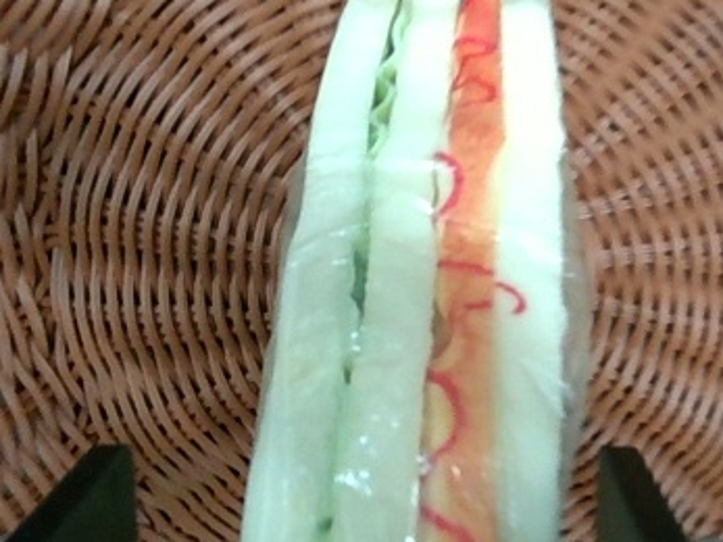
How far away from the viewer does the spot at pixel 63,113 sit? 21.9 centimetres.
Please report the distance between the lens and the spot at pixel 492,111. 15.2 centimetres.
How far off is the basket located at 34,151 from whoever took this picture? 22.1 centimetres.
does the sandwich located at 417,357 exceed 27 centimetres in distance from the camera Nope.
